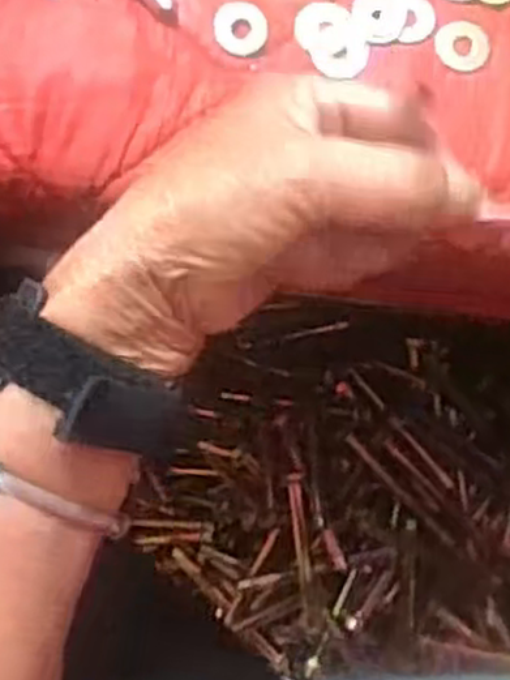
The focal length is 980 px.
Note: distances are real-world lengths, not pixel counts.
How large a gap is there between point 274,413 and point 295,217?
0.397m

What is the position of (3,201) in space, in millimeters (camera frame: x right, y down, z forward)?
(-101, -55, 385)

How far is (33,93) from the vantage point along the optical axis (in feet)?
1.235

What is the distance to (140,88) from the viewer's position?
0.381m

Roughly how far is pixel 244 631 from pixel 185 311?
0.407 meters

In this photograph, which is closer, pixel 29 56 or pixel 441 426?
pixel 29 56

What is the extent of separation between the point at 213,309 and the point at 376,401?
0.364 m

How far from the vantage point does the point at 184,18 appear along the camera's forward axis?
0.387m

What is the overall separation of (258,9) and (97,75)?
7.2 cm

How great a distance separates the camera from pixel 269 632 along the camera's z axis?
2.198 ft

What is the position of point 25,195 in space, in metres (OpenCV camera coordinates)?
(-0.091, -0.057, 0.382)

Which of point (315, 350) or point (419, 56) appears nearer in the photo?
point (419, 56)

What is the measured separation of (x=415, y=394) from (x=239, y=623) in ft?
0.620

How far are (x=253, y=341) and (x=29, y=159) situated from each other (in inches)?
13.44

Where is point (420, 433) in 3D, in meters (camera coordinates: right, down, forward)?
(0.111, 0.061, 0.676)

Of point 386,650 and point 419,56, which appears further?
point 386,650

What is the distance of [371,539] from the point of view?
26.24 inches

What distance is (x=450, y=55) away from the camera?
0.391 metres

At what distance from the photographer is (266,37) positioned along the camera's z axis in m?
0.389

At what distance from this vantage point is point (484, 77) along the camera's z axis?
0.392m

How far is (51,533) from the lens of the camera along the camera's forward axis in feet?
1.016
